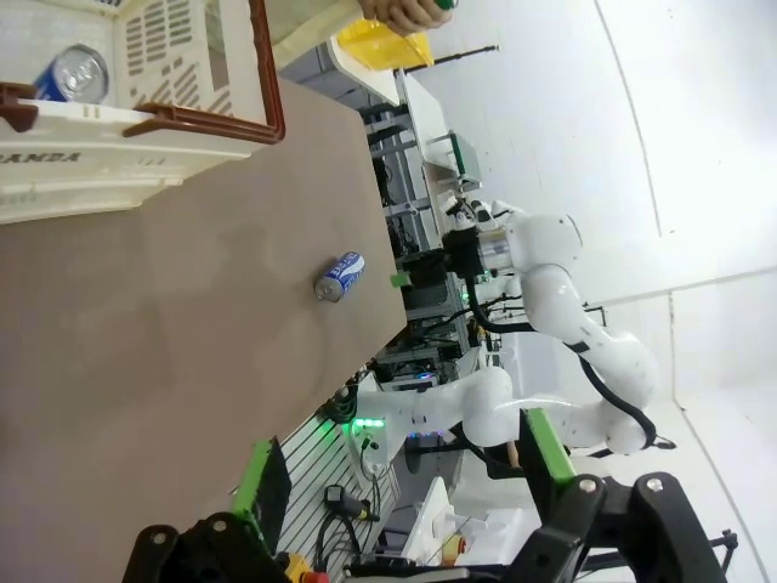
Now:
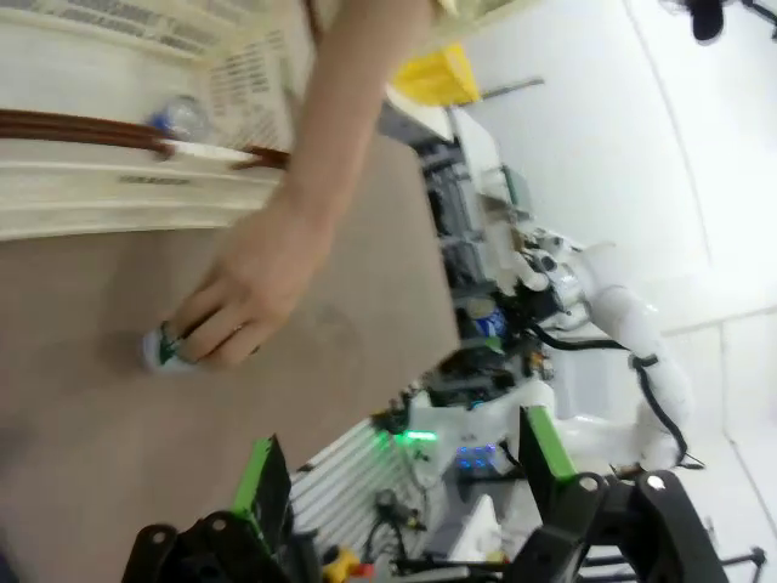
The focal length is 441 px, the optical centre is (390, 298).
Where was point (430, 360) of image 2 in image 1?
[378, 343]
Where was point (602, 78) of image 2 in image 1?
[556, 48]
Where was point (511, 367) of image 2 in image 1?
[458, 337]
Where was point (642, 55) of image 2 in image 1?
[599, 27]
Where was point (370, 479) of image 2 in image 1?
[318, 472]
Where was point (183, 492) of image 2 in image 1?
[107, 528]
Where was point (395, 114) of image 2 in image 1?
[342, 78]
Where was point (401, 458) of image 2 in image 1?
[349, 448]
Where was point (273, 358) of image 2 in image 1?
[201, 359]
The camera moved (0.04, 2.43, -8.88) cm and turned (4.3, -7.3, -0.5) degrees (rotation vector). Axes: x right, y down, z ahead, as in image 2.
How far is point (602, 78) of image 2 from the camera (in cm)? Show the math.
Match in image 1: (556, 48)
Lens distortion: too large to triangulate
Depth ~ 386.1 cm
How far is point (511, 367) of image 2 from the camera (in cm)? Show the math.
Match in image 1: (458, 337)
Lens distortion: small
Without the rotation = (458, 337) rotated by (-4.3, 7.3, 0.5) degrees = (517, 373)
Disparity in x = 517 - 511 = 6 px, too small to triangulate
Depth ~ 294.6 cm
